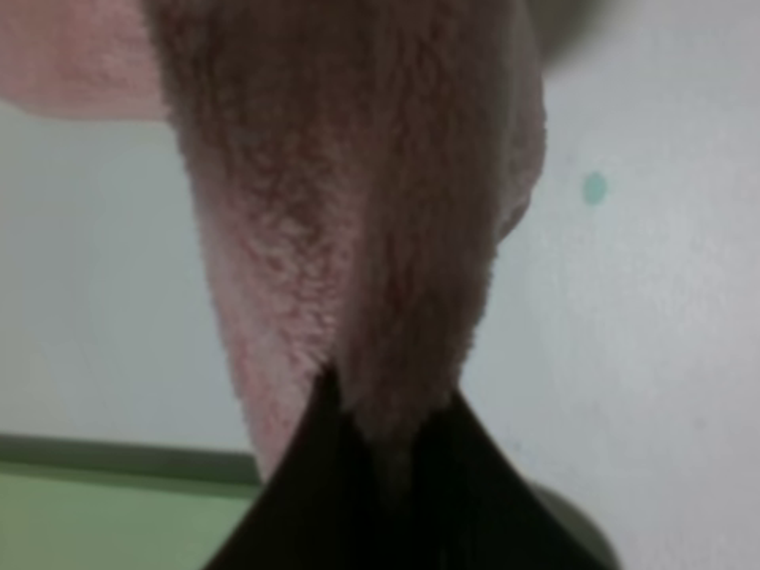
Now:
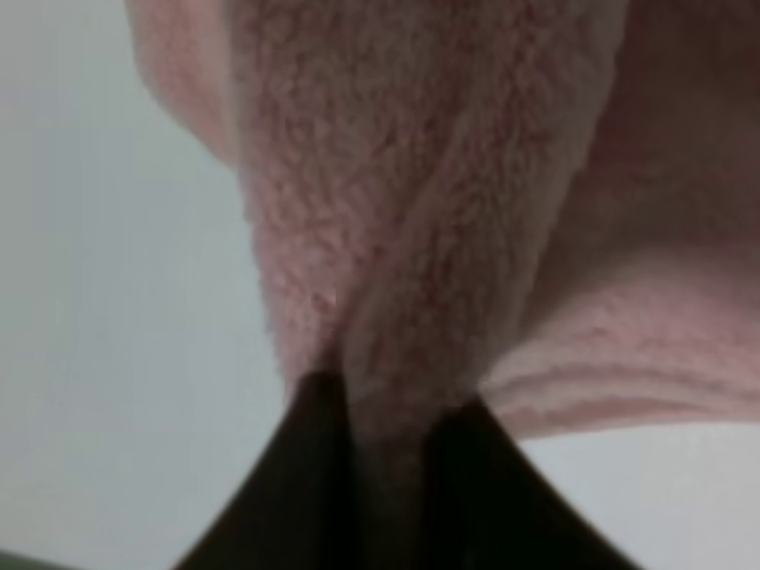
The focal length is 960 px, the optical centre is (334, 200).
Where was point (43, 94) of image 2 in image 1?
out of view
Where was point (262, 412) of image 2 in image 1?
[57, 271]
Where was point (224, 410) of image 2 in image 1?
[34, 274]
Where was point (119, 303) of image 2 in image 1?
out of view
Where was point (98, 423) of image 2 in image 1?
out of view
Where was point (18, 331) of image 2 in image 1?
out of view
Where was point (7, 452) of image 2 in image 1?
out of view
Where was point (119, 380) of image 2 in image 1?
out of view
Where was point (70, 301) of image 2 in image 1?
out of view
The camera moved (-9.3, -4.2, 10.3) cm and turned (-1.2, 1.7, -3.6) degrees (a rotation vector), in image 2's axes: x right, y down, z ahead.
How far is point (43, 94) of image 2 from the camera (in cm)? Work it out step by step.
Match in image 1: out of view, so can't triangulate
Depth ~ 22.9 cm
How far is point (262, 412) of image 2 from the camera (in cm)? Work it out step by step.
Match in image 1: (57, 271)
Lens distortion: small
Without the rotation = (57, 271) rotated by (1.2, -1.7, 3.6) degrees = (23, 233)
Shift in x = 23 - 262 = -239 px
Pixels from centre = 23 - 334 = -311 px
Depth = (focal length * move right - pixels from centre * move ahead) / shift = (960 * (-9.3) - (-311) * 10.3) / (-239) = (-8928 - (-3203.3)) / (-239) = -5724.7 / (-239) = 24.0 cm
